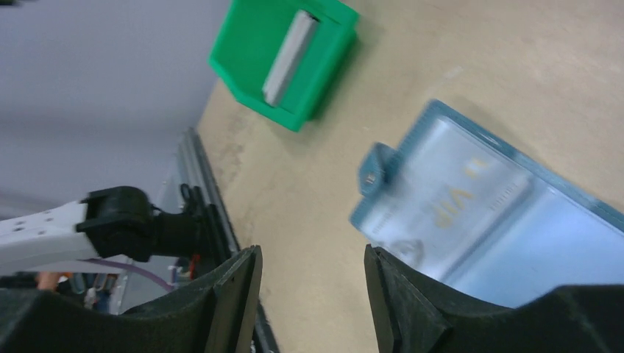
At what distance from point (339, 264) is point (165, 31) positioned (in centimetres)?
53.8

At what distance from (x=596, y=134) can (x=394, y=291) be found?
13.6 cm

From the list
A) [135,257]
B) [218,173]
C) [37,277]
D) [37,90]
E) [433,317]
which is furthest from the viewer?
[37,277]

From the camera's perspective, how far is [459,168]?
0.613 feet

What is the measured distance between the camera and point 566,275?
0.141m

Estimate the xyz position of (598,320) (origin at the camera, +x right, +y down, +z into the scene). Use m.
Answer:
(0.029, 0.014, 0.032)

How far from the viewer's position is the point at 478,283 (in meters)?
0.169

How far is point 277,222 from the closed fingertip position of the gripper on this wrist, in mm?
207

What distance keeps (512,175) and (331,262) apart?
15.9 cm

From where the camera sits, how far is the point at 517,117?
0.182m

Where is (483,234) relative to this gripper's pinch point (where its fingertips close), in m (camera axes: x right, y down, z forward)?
(0.091, 0.003, 0.024)

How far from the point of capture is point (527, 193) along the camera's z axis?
0.160 meters

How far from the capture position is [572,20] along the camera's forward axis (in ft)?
0.560

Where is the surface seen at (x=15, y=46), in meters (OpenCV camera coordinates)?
(-0.479, -0.213, 0.502)

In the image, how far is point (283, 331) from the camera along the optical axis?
0.996 feet

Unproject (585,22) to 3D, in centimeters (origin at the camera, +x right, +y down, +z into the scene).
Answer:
(14.1, -8.3, 16.6)

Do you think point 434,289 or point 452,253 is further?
point 452,253

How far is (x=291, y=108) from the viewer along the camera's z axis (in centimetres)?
30.4

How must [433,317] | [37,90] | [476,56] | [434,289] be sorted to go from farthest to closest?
[37,90]
[476,56]
[434,289]
[433,317]

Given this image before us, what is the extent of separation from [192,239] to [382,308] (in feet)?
1.327

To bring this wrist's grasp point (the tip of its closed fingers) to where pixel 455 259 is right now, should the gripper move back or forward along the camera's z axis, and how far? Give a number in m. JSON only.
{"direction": "forward", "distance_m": 0.032}

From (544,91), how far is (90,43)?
0.653 meters

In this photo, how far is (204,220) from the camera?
482 millimetres

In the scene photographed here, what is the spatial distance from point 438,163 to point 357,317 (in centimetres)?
13.1

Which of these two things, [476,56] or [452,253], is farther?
[476,56]

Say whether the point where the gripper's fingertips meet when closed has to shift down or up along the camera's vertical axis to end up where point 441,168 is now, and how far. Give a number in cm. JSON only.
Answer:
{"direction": "up", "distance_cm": 3.3}

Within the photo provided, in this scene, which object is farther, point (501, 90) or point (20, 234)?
point (20, 234)
